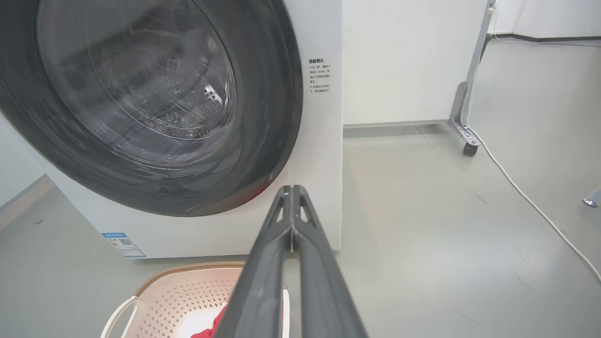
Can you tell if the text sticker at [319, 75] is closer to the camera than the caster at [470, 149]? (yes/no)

yes

